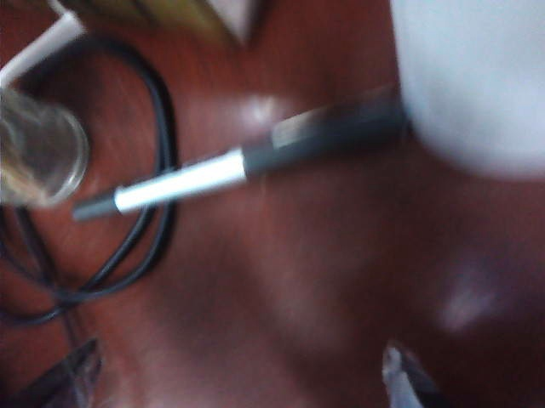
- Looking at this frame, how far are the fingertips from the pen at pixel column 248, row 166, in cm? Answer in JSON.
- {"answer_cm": 7.2}
